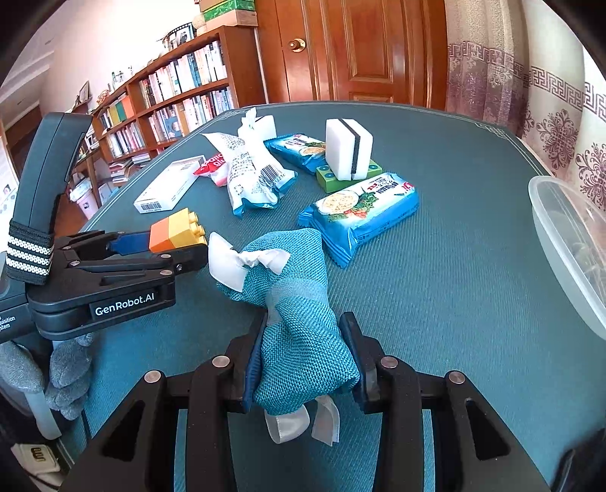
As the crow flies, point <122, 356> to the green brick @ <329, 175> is 9 in.
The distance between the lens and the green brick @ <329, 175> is 8 in.
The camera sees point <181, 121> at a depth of 39 in.
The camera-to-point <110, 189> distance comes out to 63 in.
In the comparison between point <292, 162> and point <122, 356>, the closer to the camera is point <122, 356>.
